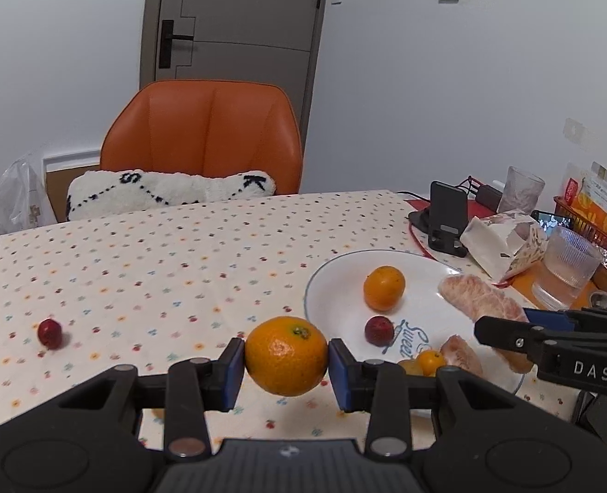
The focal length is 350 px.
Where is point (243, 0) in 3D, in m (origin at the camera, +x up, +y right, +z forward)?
(1.182, -0.270, 1.320)

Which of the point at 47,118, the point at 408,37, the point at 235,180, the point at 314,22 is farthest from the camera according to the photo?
the point at 314,22

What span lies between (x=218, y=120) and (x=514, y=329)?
757mm

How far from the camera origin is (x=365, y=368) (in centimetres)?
11.0

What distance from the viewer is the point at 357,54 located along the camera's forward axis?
4.503 feet

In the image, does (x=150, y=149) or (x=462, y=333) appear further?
(x=150, y=149)

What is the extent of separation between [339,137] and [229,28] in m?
0.76

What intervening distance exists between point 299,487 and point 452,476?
0.03 m

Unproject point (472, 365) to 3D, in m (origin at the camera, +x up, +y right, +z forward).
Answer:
(-0.096, 0.140, 0.247)

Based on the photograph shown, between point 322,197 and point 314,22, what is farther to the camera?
point 314,22

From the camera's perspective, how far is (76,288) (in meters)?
0.29

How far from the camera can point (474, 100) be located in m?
0.92

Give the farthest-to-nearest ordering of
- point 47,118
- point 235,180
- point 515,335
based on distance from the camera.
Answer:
point 47,118 → point 235,180 → point 515,335

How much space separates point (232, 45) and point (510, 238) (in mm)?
1530

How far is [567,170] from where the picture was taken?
0.68 meters

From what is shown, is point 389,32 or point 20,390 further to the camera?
point 389,32

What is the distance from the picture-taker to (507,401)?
70mm

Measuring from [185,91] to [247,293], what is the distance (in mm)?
636

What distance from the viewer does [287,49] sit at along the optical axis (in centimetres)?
156.1

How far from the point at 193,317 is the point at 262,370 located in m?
0.17

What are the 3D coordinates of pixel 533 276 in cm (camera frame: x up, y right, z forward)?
(-4.1, 36.2, 45.2)

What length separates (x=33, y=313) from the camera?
249 millimetres

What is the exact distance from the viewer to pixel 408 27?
107.4 centimetres
